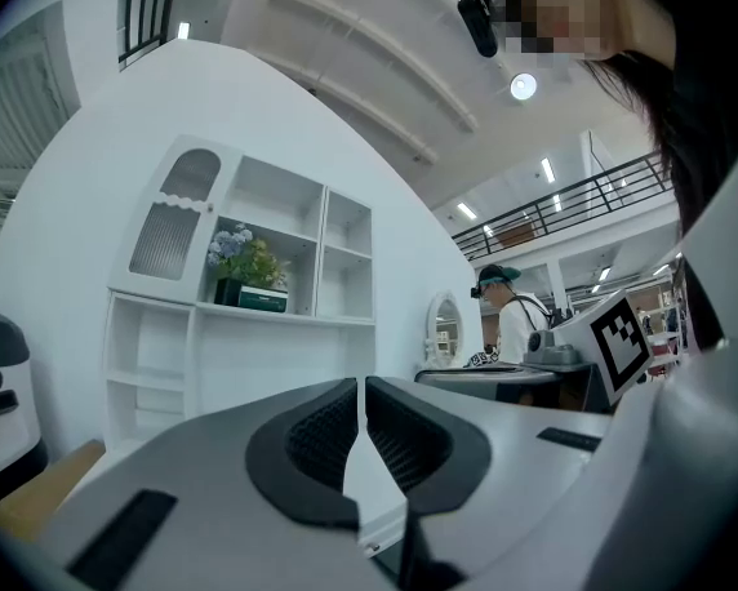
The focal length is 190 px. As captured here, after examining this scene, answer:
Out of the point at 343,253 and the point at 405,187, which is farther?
the point at 405,187

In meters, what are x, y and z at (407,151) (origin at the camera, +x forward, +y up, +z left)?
(4.415, 3.809, -1.069)

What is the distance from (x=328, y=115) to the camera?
1.310m

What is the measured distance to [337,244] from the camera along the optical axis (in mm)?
1102

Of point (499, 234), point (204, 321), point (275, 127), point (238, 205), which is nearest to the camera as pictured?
point (204, 321)

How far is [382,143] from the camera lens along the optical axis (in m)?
4.187

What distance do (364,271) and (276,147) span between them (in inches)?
38.54

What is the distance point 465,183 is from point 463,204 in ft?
2.106

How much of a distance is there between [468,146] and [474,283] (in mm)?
4474

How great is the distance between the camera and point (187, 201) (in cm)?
45.4

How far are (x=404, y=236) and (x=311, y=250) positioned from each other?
0.960 metres

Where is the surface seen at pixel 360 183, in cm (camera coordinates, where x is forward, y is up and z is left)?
(134.8, 84.9, 5.5)

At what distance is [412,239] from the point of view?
1600 mm

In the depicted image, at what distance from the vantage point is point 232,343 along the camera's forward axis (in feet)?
2.275

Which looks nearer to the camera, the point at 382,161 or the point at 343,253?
the point at 343,253

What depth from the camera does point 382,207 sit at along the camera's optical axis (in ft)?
4.754

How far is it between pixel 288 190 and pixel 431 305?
129.5cm

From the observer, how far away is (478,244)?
396.9cm

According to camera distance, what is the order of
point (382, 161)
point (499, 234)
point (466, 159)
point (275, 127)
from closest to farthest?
point (275, 127) → point (382, 161) → point (499, 234) → point (466, 159)

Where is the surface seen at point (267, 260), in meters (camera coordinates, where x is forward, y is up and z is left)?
(0.694, 0.138, 0.395)

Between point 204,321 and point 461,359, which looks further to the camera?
point 461,359

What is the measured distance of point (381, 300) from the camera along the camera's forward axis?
1236mm

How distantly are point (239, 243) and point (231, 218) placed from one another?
0.112m
